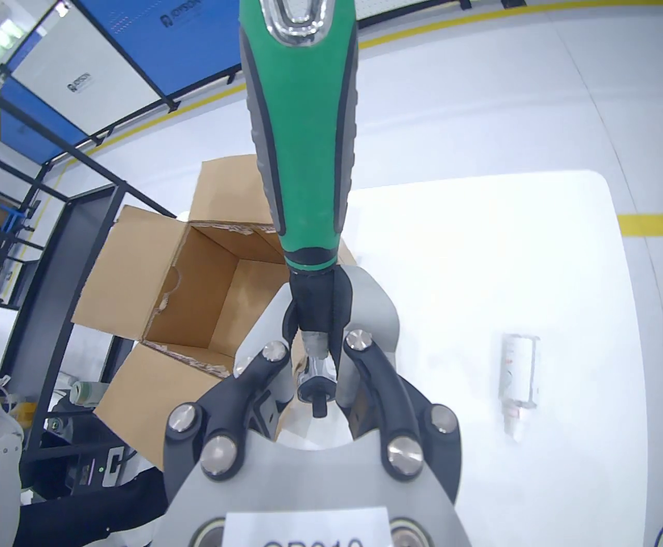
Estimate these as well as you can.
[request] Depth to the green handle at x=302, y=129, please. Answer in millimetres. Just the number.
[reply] 60
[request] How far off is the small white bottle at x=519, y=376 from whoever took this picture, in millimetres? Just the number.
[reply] 317
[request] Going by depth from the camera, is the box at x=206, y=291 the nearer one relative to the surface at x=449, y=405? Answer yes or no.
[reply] No
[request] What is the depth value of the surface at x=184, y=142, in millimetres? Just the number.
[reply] 2148
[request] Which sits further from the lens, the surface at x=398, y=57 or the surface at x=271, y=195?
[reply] surface at x=398, y=57
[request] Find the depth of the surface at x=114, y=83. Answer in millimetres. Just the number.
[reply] 2265
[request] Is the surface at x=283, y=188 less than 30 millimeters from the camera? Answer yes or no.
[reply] No
